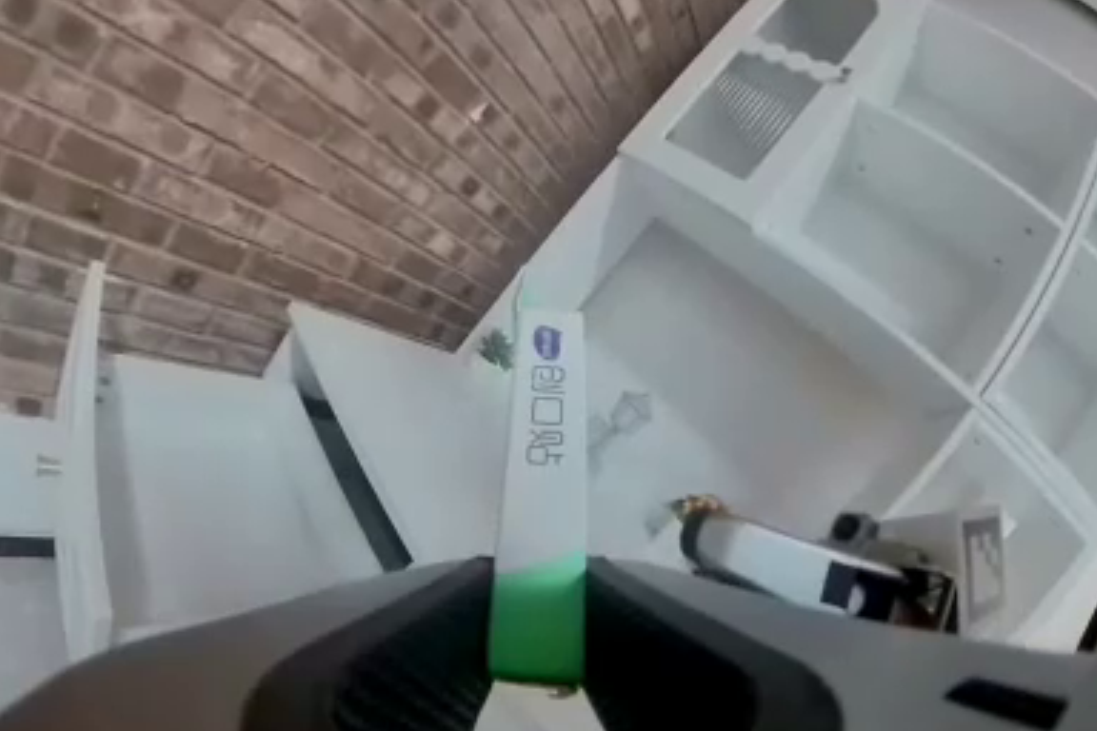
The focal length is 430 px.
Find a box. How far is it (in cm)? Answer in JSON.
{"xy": [541, 449], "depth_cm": 10.9}
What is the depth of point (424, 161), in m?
0.67
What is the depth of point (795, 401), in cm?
77.6
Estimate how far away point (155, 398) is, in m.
0.45
